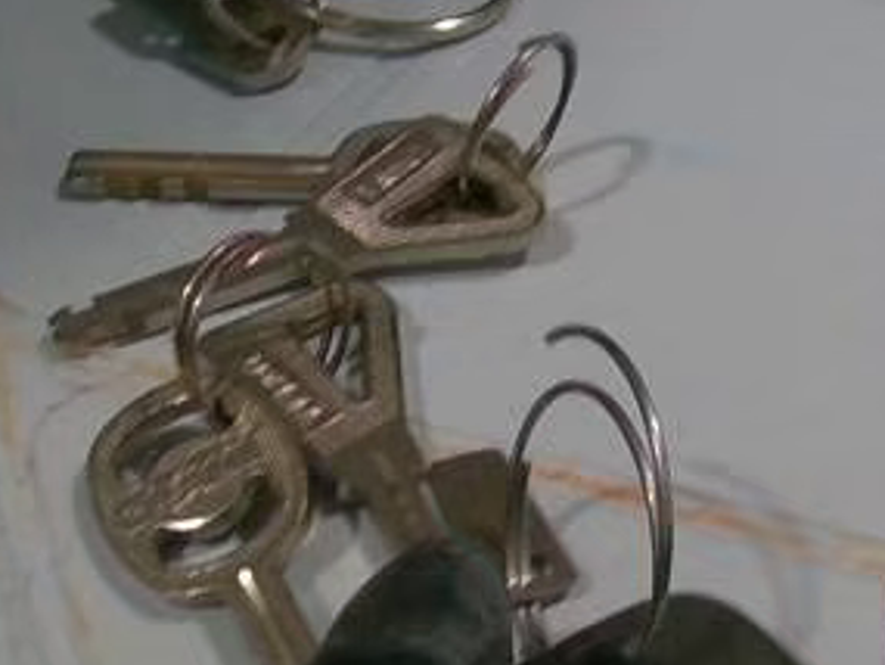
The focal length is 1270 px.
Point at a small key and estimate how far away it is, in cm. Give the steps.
Position in the image: (200, 495)
Endpoints: (160, 593), (300, 452)
Size in the image = √((300 − 160)² + (593 − 452)²) = 199 px
Physical size ≈ 1.9 cm
Distance = focal length × physical size / size in the image = 1270 × 1.9 / 199 = 12.1 cm
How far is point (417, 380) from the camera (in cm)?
14.4
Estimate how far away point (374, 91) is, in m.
0.174
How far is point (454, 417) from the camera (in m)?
0.142
